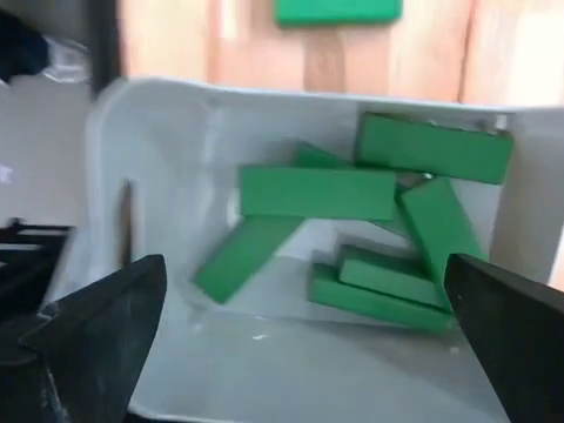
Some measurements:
| the point at (x=555, y=397) camera distance (cm) | 7.3 |
| more distant of the point at (x=178, y=250) / the point at (x=438, y=161) | point at (x=178, y=250) |
| distance from the point at (x=442, y=67) to the point at (x=438, y=161) (cm) | 5.1 |
| camera range to the point at (x=384, y=353) (cm) | 19.4 |
| range the point at (x=507, y=322) to the point at (x=178, y=250) (cm) | 17.5 |
| the point at (x=507, y=322) depth from viewpoint (cm) | 8.4 |
| the point at (x=225, y=276) range from camera (cm) | 21.2 |
